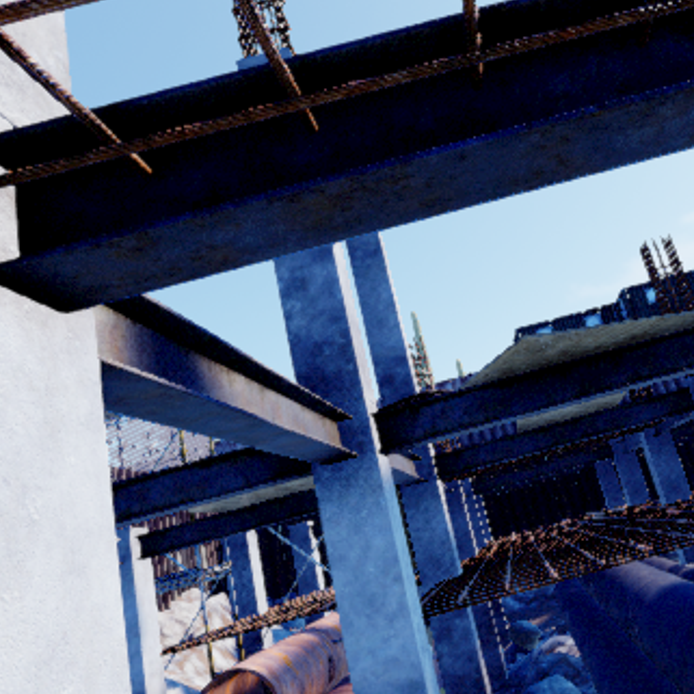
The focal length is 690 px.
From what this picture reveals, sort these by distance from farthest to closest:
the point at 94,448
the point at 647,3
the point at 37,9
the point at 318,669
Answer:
the point at 318,669 → the point at 94,448 → the point at 647,3 → the point at 37,9

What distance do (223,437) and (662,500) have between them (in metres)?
13.7

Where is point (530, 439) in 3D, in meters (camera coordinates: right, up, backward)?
(3.10, -1.51, -11.16)

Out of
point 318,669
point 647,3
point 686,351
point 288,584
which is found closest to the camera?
point 647,3

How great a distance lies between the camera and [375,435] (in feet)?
21.6

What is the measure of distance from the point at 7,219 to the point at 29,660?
1.07 m

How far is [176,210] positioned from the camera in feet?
6.28

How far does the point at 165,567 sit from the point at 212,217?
2559 cm

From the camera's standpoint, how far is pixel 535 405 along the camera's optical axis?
6418mm

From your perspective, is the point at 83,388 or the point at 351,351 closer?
the point at 83,388

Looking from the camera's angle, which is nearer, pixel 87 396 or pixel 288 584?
pixel 87 396

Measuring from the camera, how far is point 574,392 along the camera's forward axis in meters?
6.35

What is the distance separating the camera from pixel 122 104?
185 centimetres

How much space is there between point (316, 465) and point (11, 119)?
4775 mm

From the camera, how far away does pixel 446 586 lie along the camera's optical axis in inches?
357

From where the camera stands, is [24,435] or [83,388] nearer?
[24,435]

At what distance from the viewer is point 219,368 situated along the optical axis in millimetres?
4056

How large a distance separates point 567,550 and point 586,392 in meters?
4.21

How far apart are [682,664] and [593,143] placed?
3309 millimetres

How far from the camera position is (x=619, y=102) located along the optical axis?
153cm

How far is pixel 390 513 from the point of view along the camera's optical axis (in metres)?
6.30

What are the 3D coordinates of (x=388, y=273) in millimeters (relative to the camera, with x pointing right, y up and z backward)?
(815, 1322, -12143)

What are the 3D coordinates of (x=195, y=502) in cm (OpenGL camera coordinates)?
(-131, -141, -685)
